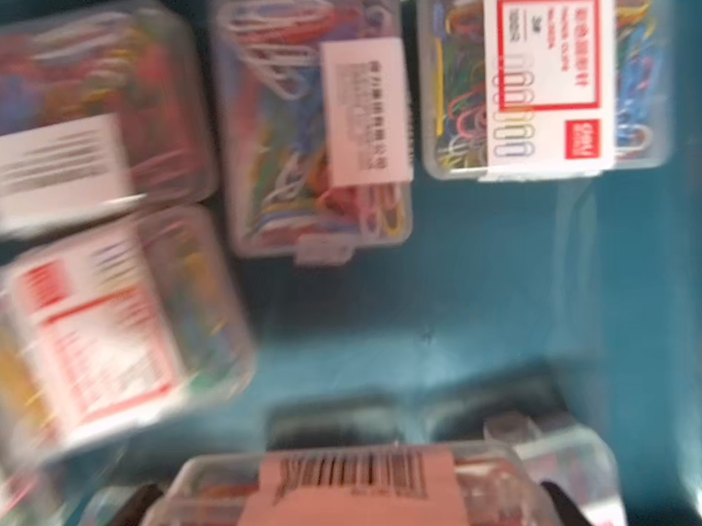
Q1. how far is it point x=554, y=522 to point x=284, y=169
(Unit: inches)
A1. Somewhere around 3.9 in.

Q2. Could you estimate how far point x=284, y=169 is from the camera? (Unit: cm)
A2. That's 13.5 cm.

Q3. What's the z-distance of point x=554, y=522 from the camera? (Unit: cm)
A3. It's 7.5 cm away.

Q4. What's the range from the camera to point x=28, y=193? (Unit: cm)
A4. Depth: 12.9 cm.

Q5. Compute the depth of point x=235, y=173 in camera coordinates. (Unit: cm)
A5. That's 13.5 cm.

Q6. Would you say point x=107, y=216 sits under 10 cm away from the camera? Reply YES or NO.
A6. NO

